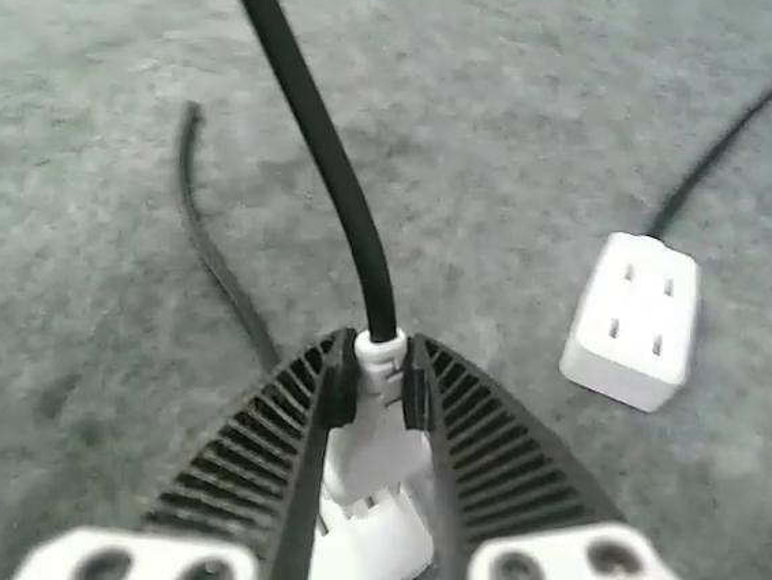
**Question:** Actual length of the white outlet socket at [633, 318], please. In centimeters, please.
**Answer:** 5 centimeters

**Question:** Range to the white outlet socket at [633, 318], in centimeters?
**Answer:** 17 centimeters

